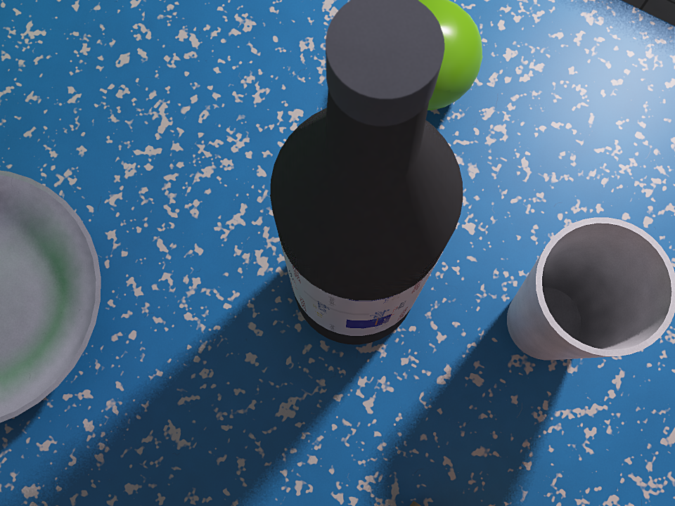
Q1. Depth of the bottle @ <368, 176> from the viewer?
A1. 9.8 inches.

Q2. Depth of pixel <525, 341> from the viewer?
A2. 17.7 inches.

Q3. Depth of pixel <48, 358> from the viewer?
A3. 18.4 inches.

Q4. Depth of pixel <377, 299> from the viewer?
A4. 13.2 inches.

